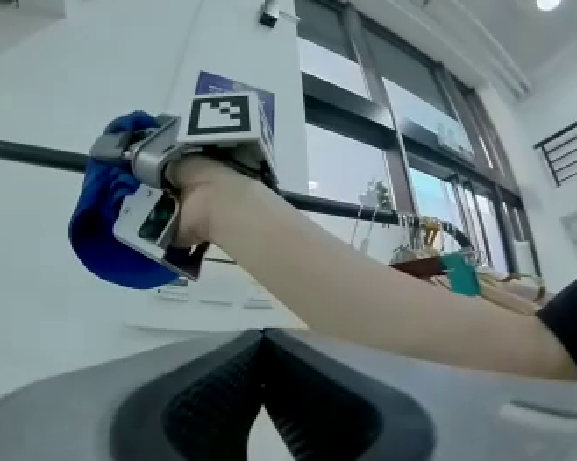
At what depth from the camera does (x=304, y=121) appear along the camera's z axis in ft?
3.238

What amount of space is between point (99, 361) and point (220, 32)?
1.260 meters

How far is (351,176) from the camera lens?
159.0 centimetres

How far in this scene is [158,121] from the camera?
0.207m

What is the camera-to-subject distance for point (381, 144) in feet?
5.890

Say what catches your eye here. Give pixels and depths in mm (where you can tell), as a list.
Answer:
- cloth (100, 237): 228 mm
- pole (4, 149)

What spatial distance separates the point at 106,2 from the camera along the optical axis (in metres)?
0.719

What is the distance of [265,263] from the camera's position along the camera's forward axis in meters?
0.185

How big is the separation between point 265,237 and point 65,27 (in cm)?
119.0

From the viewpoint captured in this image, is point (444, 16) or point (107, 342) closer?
point (107, 342)

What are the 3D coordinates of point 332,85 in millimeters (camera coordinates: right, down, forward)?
(302, -950, 1579)

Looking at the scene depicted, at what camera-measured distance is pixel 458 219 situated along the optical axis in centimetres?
200.7

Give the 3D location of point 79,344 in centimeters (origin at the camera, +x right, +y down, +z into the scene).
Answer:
(-47.9, 28.0, 49.3)

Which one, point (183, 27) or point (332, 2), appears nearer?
point (183, 27)

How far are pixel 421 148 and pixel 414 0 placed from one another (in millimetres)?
2331

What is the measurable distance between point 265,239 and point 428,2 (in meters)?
4.030

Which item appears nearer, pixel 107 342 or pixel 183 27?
pixel 107 342

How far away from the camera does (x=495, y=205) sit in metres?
2.517
